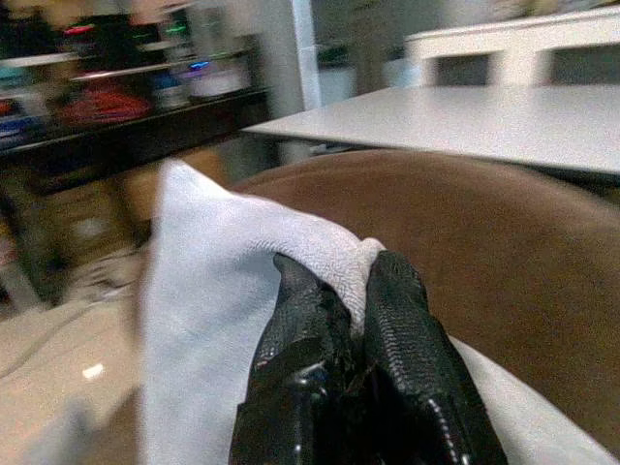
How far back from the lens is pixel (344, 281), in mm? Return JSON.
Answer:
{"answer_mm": 76}
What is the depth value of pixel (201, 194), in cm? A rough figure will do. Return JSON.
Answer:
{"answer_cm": 14}
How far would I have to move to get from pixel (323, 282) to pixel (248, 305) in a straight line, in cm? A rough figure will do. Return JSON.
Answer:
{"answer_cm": 4}
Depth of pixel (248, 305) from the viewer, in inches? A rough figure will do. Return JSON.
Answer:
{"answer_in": 4}
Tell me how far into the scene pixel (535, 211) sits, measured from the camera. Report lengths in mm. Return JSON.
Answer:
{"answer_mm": 482}
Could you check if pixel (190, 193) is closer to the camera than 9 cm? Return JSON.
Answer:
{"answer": false}
